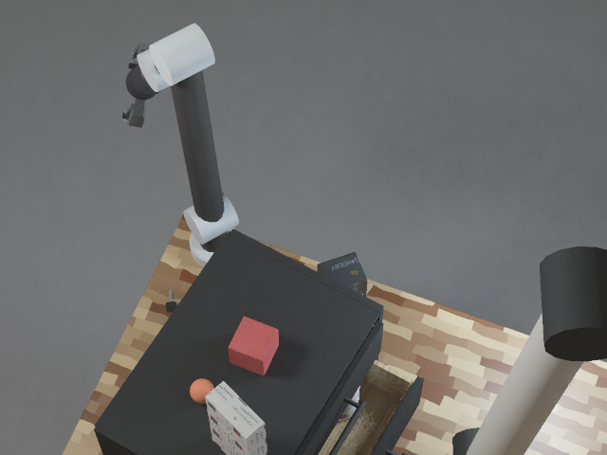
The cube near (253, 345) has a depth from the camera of 2.22 m.
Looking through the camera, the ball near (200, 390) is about 2.21 m away.
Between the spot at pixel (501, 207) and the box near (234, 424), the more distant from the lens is the spot at pixel (501, 207).
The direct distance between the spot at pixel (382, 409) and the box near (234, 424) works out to 0.53 m.
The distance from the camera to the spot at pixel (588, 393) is 2.54 m.
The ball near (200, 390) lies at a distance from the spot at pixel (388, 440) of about 0.36 m.
